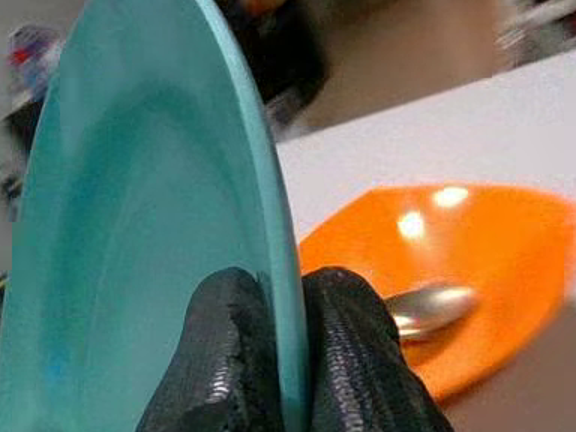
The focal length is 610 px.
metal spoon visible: Yes
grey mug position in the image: No grey mug in view
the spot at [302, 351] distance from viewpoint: 7.0 cm
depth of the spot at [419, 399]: 6.5 cm
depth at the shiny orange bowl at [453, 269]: 36.1 cm
